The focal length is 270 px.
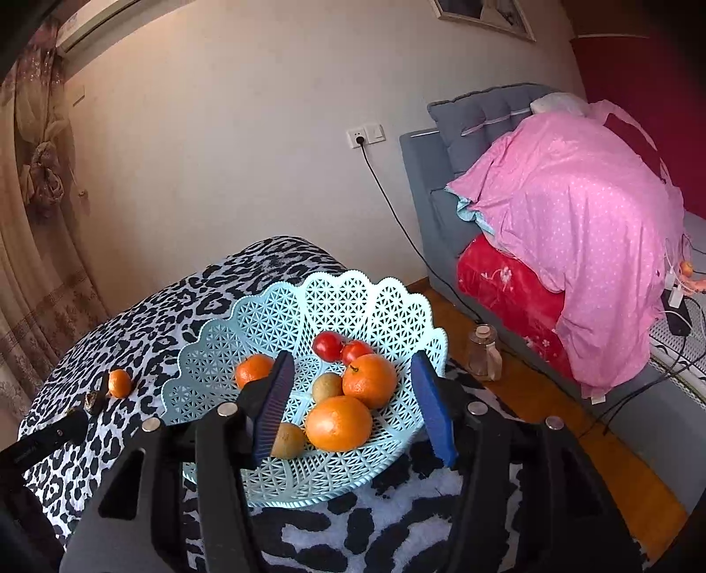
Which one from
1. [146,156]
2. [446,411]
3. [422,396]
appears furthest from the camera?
[146,156]

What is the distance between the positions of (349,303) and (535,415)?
0.881 m

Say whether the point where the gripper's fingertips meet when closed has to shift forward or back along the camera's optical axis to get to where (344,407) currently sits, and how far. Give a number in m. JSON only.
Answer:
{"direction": "forward", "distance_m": 0.021}

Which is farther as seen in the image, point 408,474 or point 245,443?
point 408,474

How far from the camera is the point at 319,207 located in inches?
46.70

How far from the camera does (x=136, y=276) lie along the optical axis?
1.011m

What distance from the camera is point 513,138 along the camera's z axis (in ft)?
2.982

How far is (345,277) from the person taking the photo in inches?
10.16

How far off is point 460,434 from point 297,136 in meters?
1.235

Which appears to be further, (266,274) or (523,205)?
(523,205)

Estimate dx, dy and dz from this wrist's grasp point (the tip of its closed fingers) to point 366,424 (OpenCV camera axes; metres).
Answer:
(0.009, 0.043, 0.017)

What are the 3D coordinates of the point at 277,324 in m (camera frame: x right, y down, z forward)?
(-0.073, 0.035, 0.266)

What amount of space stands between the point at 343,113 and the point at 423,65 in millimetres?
579

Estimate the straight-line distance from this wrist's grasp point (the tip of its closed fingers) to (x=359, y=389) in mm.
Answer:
50

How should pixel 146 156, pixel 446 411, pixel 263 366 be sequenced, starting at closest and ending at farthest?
1. pixel 446 411
2. pixel 263 366
3. pixel 146 156

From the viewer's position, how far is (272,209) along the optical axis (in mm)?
1123

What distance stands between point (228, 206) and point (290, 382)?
1.146 meters

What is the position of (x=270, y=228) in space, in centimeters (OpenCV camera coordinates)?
(-35.0, -27.0, 115.1)

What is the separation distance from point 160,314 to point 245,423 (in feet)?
1.582

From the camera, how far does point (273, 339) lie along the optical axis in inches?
10.27

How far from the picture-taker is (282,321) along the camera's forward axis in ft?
0.876

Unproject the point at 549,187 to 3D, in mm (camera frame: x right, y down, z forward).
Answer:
(605, -310, 614)

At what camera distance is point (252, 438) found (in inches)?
2.61

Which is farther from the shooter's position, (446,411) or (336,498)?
(336,498)

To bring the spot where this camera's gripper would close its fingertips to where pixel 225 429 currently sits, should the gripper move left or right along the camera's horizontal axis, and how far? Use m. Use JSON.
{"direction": "left", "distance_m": 0.037}

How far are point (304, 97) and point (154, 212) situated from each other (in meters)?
0.843

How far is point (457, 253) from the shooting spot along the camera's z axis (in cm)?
118.5
